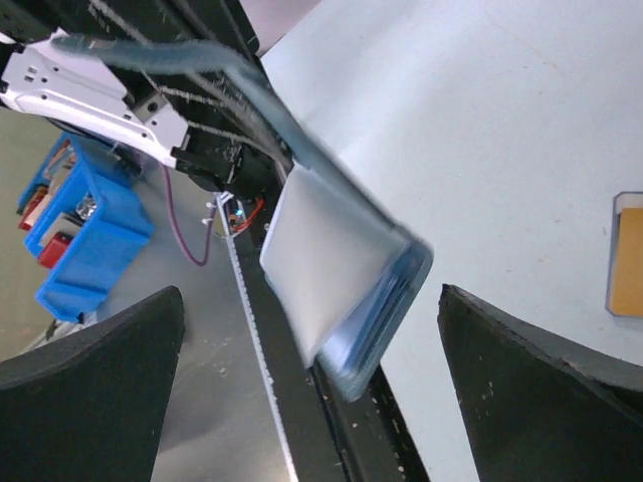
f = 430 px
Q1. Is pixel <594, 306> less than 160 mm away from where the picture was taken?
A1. no

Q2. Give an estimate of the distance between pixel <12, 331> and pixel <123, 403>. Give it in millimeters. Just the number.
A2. 1854

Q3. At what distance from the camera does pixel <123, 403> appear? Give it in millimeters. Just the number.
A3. 99

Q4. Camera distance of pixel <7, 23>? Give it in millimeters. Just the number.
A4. 267

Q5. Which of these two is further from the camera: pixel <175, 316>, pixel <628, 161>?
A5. pixel <628, 161>

